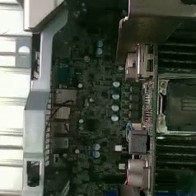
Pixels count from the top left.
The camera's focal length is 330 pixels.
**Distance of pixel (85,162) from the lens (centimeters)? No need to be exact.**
40 cm

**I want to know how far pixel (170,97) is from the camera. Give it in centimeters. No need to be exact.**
40 cm

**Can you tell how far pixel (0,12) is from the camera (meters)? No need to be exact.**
0.43 m

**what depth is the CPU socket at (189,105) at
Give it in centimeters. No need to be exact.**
40 cm

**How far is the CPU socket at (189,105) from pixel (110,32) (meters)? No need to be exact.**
0.13 m

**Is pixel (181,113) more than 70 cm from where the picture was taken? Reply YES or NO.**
NO

